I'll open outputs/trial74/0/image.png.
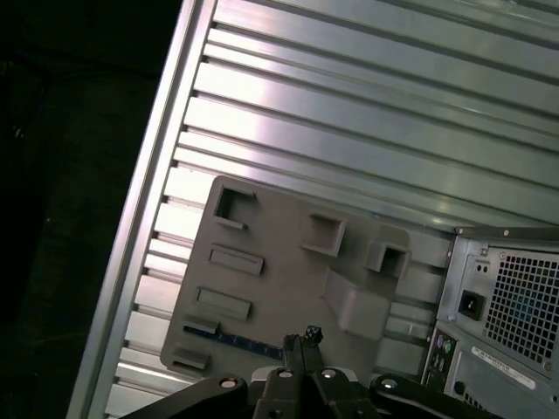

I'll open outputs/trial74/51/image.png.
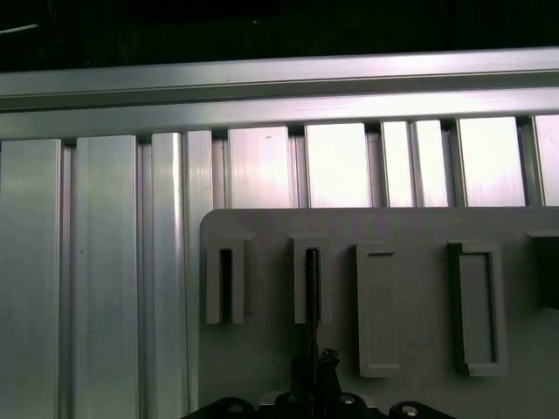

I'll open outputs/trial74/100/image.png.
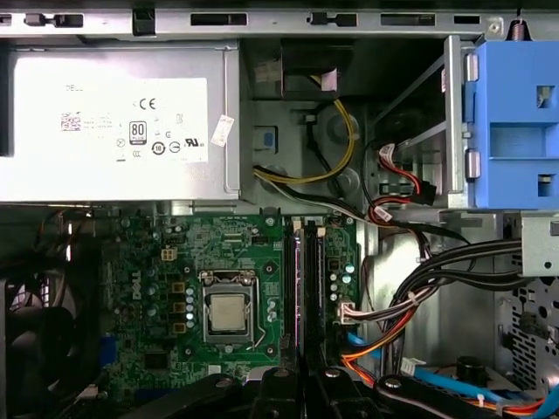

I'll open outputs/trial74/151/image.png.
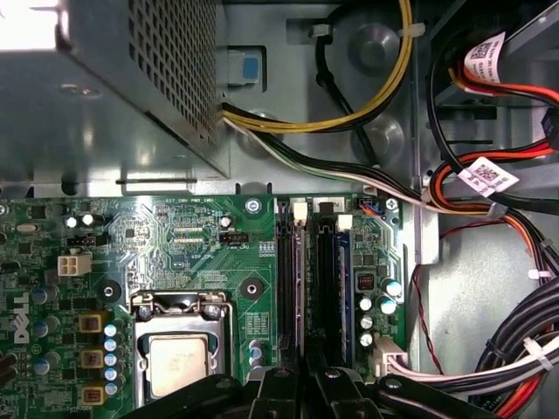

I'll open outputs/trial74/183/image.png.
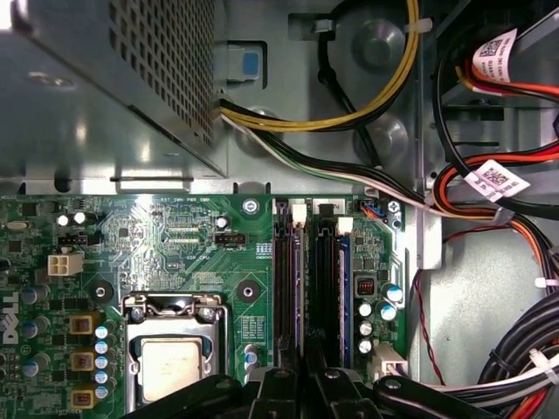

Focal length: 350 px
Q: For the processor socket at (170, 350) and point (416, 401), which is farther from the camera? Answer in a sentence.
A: The more distant is the processor socket at (170, 350).
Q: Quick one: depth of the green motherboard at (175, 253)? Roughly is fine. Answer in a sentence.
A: It's about 7 in away.
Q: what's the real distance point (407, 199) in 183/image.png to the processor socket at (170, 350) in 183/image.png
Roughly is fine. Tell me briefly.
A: About 5 in.
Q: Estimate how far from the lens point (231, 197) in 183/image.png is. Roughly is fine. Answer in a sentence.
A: That's 7 in.
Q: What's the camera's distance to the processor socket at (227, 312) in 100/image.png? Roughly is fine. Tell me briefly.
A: Somewhere near 12 in.
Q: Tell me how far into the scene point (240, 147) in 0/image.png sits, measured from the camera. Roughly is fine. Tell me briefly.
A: Around 15 in.
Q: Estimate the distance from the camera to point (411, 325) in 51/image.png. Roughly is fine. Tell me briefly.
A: Depth: 6 in.
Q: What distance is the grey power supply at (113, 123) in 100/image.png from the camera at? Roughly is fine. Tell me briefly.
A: Roughly 7 in.
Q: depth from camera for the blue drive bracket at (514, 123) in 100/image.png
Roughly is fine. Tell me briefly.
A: Roughly 6 in from the viewpoint.
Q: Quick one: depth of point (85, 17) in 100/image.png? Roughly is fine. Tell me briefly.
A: Close to 6 in.
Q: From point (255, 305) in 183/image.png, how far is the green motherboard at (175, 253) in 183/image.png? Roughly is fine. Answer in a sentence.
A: It's about 2 in.
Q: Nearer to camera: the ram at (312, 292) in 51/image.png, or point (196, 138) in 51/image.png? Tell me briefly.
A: Closer: the ram at (312, 292) in 51/image.png
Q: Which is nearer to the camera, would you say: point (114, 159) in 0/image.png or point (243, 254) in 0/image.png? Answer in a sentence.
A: Point (243, 254) in 0/image.png is closer.
